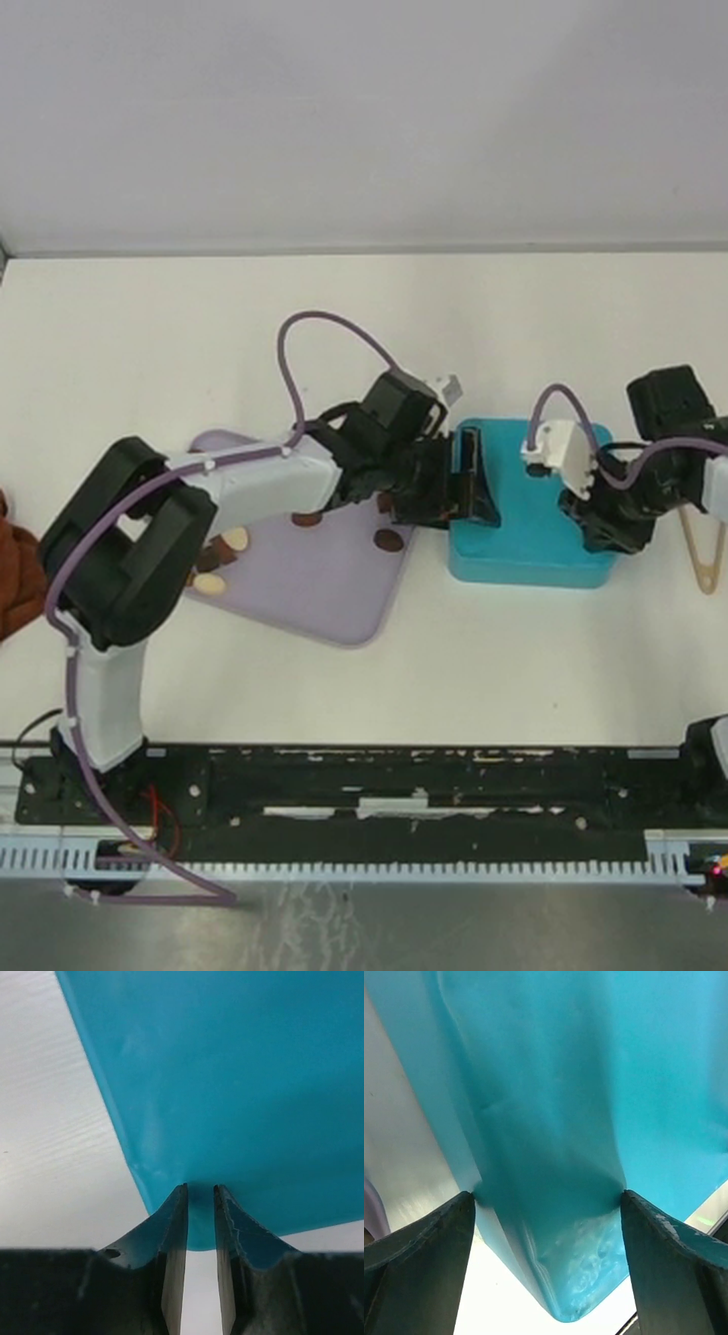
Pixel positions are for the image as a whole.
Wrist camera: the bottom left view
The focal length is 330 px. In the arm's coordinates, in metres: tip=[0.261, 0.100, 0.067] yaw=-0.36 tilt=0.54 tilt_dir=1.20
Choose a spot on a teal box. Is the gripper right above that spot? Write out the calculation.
Teal box: at (308, 1069)
Where the gripper would land: (200, 1158)
Offset right in the image ≈ 0.057 m
Offset up in the image ≈ 0.049 m
Image right, in the arm's axes = (cos(yaw), sin(yaw)) = (cos(-0.36), sin(-0.36)) = (0.936, -0.352)
Image up, in the arm's axes = (-sin(yaw), cos(yaw)) = (0.352, 0.936)
Move = offset right · image right + offset up · image up = 0.057 · (0.936, -0.352) + 0.049 · (0.352, 0.936) = (0.071, 0.026) m
Goal = tip + move = (0.261, 0.100) + (0.071, 0.026) = (0.332, 0.126) m
Length of the move = √(0.071² + 0.026²) = 0.076 m
Lined up (within 0.02 m)? 0.076 ≥ 0.02, so no
